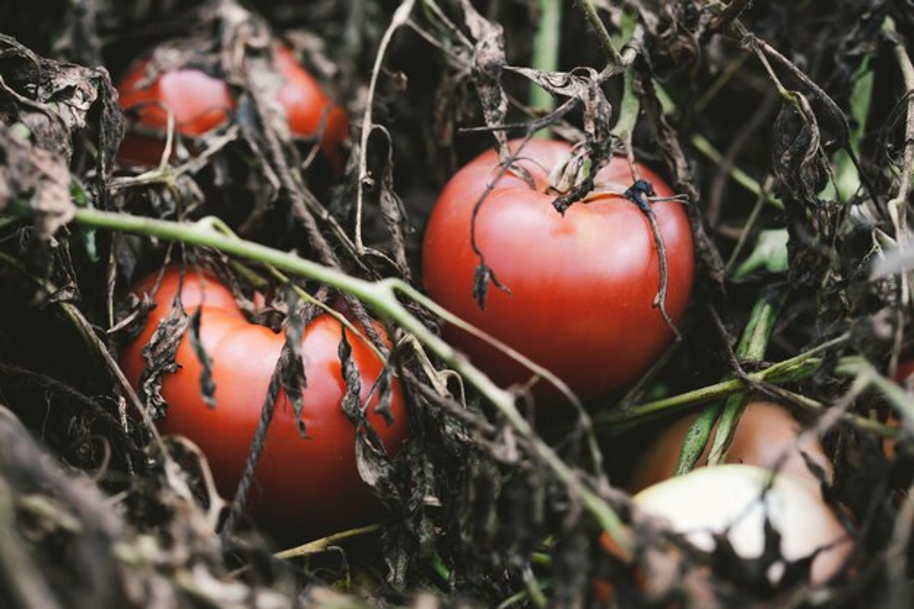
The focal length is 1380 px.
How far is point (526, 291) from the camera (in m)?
0.355
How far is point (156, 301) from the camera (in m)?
0.382
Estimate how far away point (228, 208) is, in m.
0.426
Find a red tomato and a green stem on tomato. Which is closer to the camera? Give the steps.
Red tomato: pixel (241, 390), depth: about 35.5 cm
Green stem on tomato: pixel (381, 308), depth: about 31.3 cm
Compare the depths: 31.3 < 35.5
Answer: green stem on tomato
